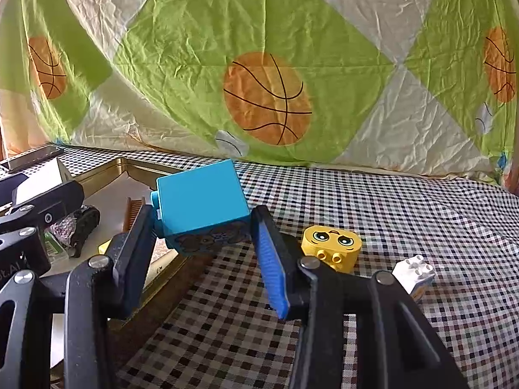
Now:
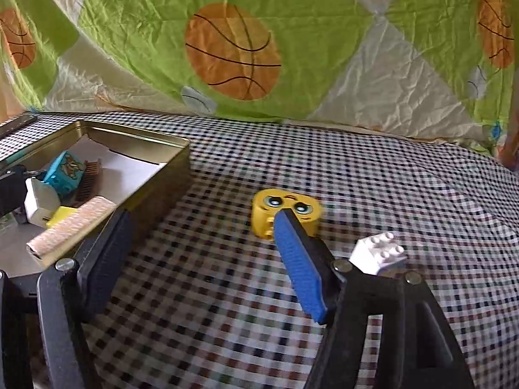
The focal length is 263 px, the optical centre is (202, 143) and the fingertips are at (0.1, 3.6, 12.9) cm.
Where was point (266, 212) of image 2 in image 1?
[315, 245]
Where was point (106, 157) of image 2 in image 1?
[148, 195]
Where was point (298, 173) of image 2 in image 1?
[331, 212]
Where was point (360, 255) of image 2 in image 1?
[399, 274]
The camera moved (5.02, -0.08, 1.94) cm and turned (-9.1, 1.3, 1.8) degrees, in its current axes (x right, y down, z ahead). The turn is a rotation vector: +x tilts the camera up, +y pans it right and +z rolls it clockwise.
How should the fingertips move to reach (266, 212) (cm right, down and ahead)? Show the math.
In image 1: (315, 245)
Lens distortion: too large to triangulate
Estimated depth ≈ 21.1 cm
Right of the camera ≈ 5.4 cm
Down from the camera ≈ 5.8 cm
Offset = (right, down, depth) − fingertips = (5.4, 5.8, 21.1) − (0.1, 3.6, 12.9) = (5.3, 2.2, 8.2) cm
Would closing now pinch that exact spot? no
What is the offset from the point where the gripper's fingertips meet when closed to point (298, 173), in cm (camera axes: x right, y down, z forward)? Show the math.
In image 1: (331, 212)
Lens distortion: too large to triangulate
Estimated depth ≈ 31.8 cm
Right of the camera ≈ 12.3 cm
Down from the camera ≈ 3.7 cm
Offset = (right, down, depth) − fingertips = (12.3, 3.7, 31.8) − (0.1, 3.6, 12.9) = (12.2, 0.1, 18.9) cm
Would closing now pinch that exact spot? no
